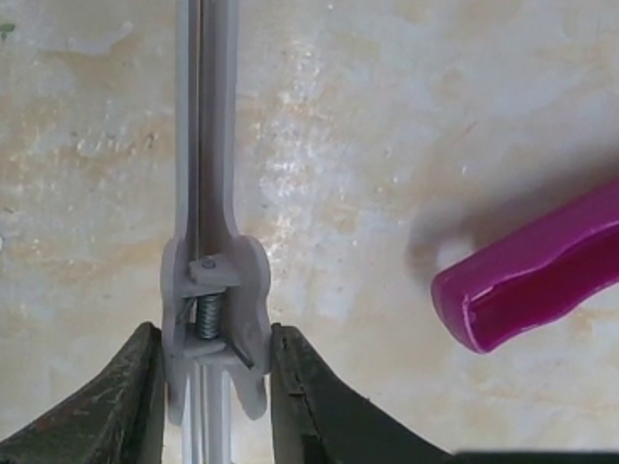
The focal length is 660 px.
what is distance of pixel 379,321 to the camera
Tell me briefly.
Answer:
Approximately 218 millimetres.
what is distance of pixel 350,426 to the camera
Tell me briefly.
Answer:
Approximately 89 millimetres.
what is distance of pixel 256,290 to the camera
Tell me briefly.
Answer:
Approximately 138 millimetres.
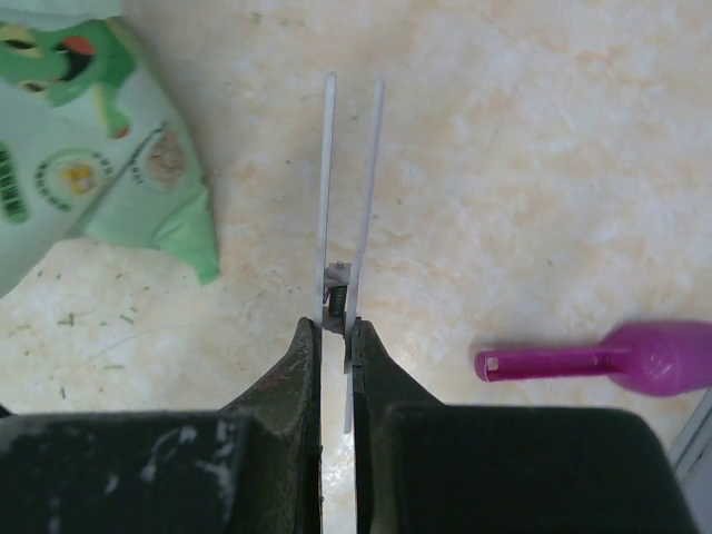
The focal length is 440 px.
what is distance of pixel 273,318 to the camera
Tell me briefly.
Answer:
Approximately 364 millimetres.
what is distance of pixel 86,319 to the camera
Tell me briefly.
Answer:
Approximately 364 millimetres.
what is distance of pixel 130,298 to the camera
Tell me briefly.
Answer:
Approximately 364 millimetres.
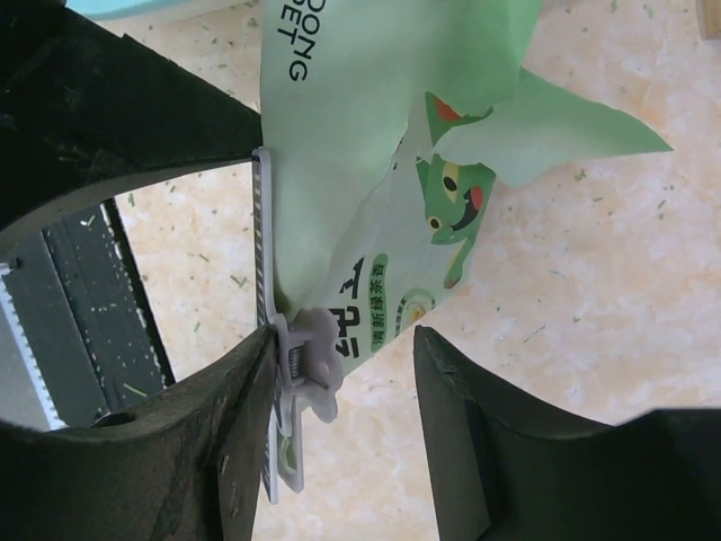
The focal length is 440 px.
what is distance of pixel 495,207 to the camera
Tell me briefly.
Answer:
Approximately 369 millimetres.
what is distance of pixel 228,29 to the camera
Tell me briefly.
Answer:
Approximately 359 millimetres.
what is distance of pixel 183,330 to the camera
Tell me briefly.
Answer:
Approximately 406 millimetres.
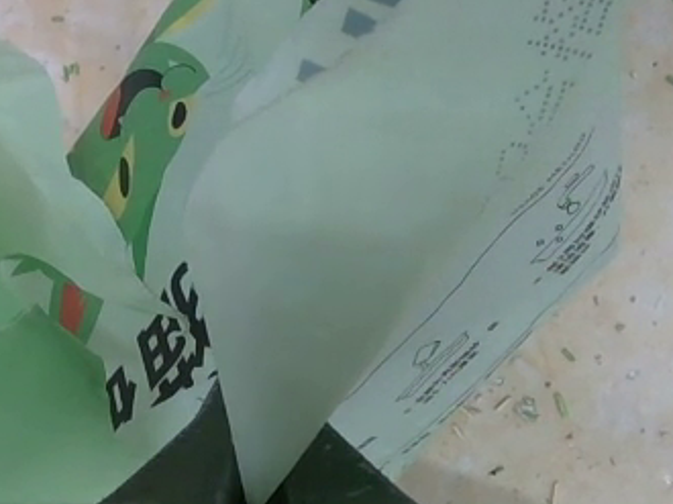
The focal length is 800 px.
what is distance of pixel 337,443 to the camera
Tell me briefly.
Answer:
Approximately 101 millimetres.
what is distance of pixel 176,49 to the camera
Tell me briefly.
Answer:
Approximately 207 millimetres.
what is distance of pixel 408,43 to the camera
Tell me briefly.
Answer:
Approximately 77 millimetres.
